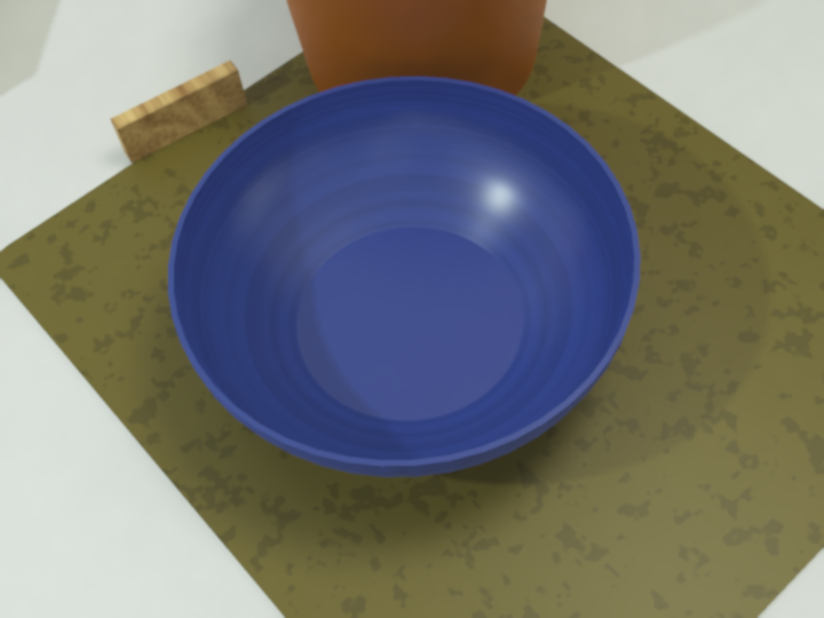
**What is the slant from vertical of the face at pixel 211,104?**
About 0 deg

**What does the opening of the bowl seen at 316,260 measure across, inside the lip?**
About 17 cm

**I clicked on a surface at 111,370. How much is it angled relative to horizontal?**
About 0 deg

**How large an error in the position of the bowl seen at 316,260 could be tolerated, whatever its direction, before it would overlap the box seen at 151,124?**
About 7 cm

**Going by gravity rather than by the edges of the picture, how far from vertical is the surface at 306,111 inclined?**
About 5 deg

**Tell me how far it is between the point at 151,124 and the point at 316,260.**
About 11 cm

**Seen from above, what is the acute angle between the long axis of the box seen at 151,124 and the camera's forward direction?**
About 62 deg

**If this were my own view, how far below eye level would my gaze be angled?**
About 58 deg

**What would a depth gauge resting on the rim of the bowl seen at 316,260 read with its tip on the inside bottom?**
About 5 cm

